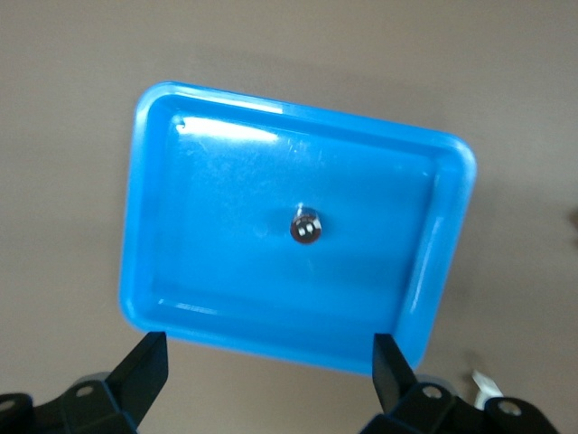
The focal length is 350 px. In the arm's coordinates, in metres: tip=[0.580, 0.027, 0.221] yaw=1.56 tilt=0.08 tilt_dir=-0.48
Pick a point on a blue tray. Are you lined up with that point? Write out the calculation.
Blue tray: pixel (181, 271)
Spot straight below the gripper: (290, 244)
Gap right in the picture ≈ -0.125 m
Gap up in the picture ≈ -0.030 m
Picture right, in the arm's axes = (cos(yaw), sin(yaw)) = (cos(1.56), sin(1.56)) = (0.011, 1.000)
Picture up, in the arm's axes = (-sin(yaw), cos(yaw)) = (-1.000, 0.011)
Move = gap right * picture right + gap up * picture up = -0.125 * (0.011, 1.000) + (-0.030) * (-1.000, 0.011) = (0.029, -0.125) m
New position = tip + move = (0.580, 0.027) + (0.029, -0.125) = (0.609, -0.098) m
Distance to move = sqrt(0.029^2 + (-0.125)^2) = 0.128 m
Lined up (within 0.02 m)? 0.128 >= 0.02, so no
